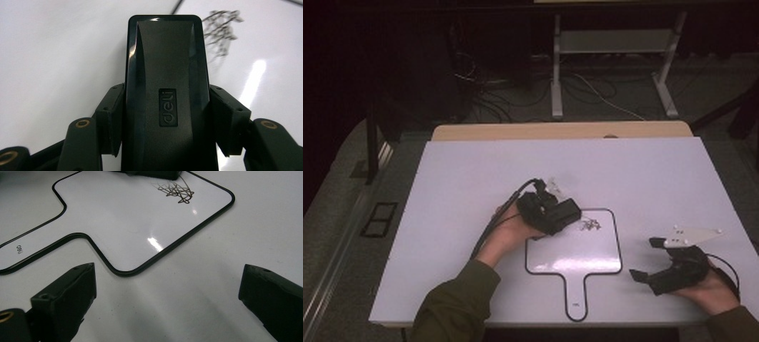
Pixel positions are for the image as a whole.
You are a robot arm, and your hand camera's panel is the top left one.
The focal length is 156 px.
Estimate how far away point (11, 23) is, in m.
0.151
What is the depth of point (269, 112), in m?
0.112
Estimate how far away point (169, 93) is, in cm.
7.9
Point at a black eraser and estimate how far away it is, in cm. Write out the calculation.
Position in the image: (166, 88)
Endpoints: (126, 92), (208, 92)
Apparent size = 208 - 126 = 82 px
True size ~ 4.3 cm
Distance from the camera = focal length * true size / apparent size = 156 * 4.3 / 82 = 8.2 cm
